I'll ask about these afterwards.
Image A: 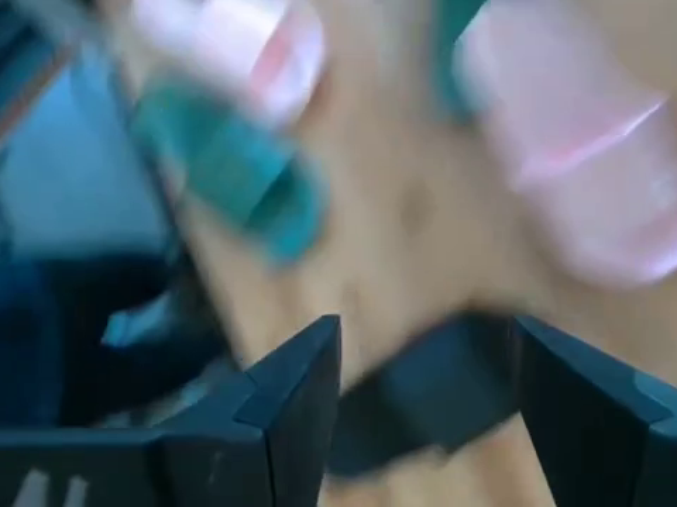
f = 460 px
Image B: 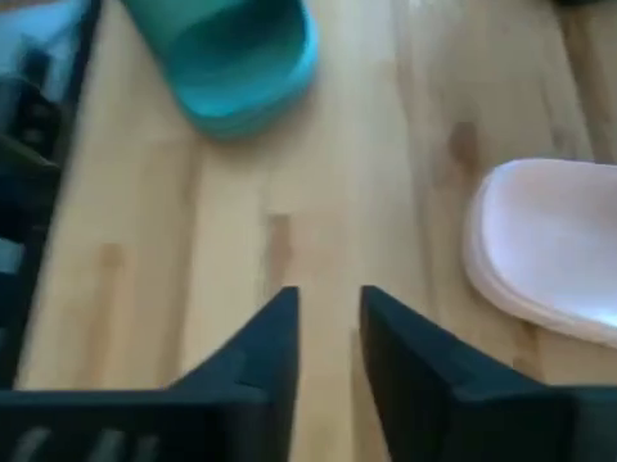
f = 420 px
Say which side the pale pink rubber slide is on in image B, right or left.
right
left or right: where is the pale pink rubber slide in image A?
right
